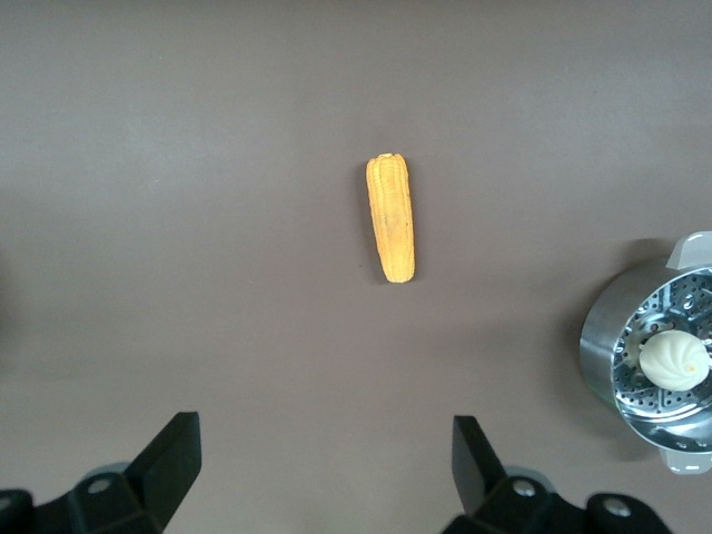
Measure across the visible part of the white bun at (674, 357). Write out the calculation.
True size ≈ 7.9 cm
Edge pixels: (674, 329), (674, 391)
Apparent size = 391 − 329 = 62 px
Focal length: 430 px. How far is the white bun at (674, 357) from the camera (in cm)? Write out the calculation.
Distance from the camera = focal length × true size / apparent size = 430 × 7.9 / 62 = 54.8 cm
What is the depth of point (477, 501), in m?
0.118
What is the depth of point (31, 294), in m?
0.566
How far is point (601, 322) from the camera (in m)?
0.545
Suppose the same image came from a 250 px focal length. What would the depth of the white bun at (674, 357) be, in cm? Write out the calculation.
Distance from the camera = focal length × true size / apparent size = 250 × 7.9 / 62 = 31.9 cm
